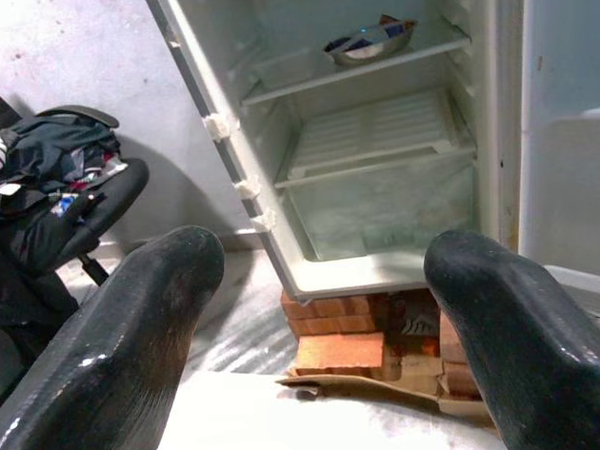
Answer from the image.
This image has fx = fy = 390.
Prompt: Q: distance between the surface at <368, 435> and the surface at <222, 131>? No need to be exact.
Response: 67 cm

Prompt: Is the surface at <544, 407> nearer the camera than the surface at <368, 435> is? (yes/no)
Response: Yes

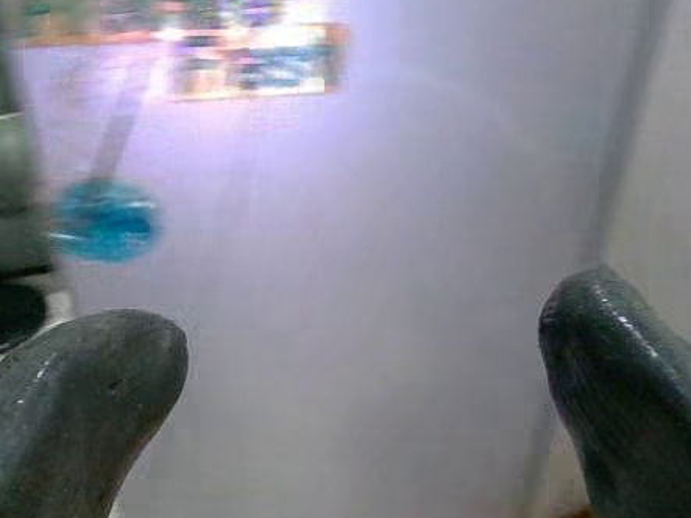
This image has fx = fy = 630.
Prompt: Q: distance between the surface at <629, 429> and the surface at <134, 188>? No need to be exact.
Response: 40 cm

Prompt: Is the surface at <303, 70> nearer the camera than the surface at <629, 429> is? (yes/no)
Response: No

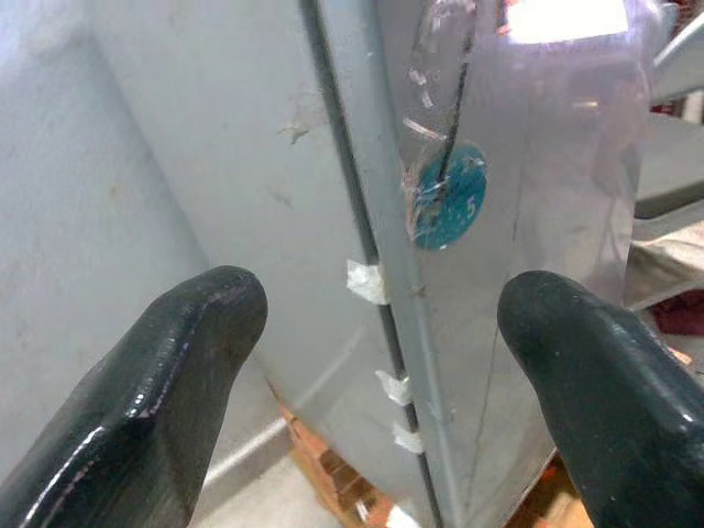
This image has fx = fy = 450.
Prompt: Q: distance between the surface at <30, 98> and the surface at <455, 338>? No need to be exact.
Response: 59 cm

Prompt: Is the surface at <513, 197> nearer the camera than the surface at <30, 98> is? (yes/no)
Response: Yes

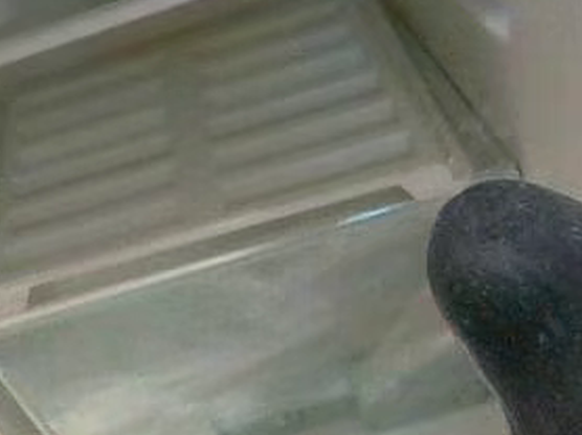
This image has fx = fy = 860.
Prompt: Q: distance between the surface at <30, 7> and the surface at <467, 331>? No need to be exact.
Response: 39 cm

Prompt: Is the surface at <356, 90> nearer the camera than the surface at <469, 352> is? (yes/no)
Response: No

